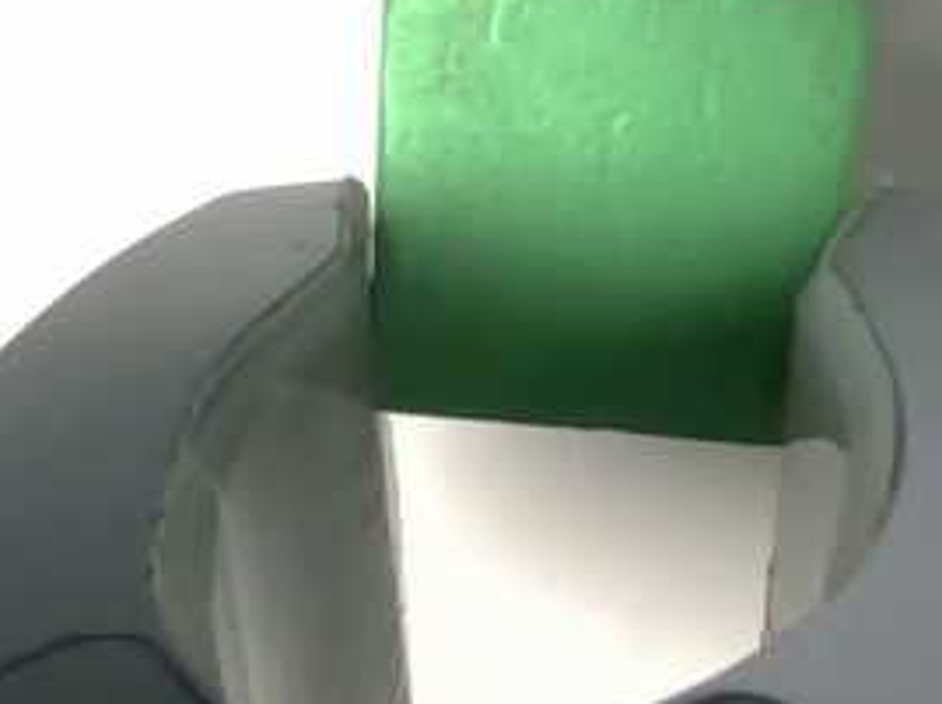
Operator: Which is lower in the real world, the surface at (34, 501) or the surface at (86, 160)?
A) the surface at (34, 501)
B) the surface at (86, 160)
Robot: B) the surface at (86, 160)
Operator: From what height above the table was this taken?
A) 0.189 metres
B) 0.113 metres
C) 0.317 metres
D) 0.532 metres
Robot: A) 0.189 metres
